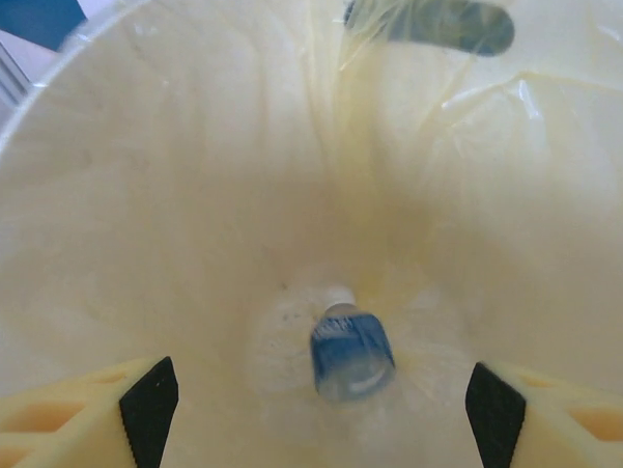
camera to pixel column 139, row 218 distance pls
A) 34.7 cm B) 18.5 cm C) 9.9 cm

B)

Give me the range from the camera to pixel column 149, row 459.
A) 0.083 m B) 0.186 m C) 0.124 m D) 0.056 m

A)

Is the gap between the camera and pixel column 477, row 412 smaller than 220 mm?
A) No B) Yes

B)

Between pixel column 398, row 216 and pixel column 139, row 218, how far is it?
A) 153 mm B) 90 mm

A)

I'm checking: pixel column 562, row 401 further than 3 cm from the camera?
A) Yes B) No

A)

